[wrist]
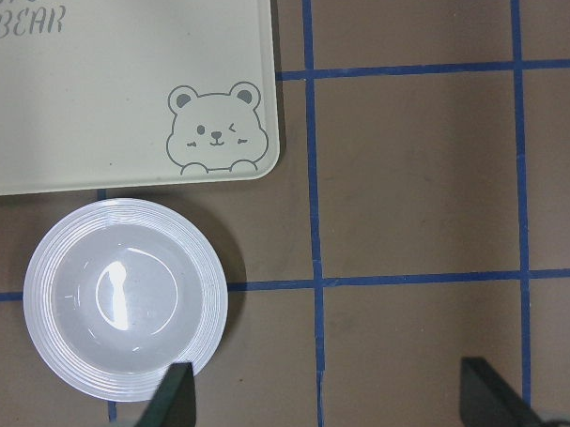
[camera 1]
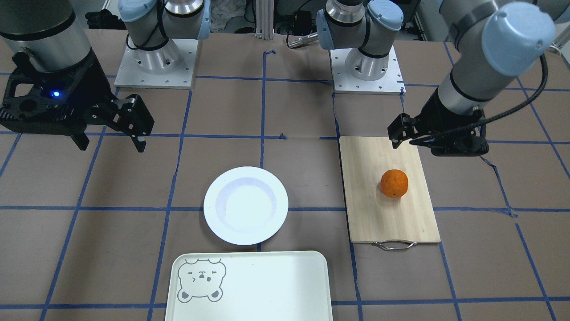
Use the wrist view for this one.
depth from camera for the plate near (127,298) That's 50.3 cm.
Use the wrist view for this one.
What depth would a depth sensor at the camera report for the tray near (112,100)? 49.5 cm from the camera.
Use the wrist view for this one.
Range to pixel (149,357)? I'd say 49.5 cm.
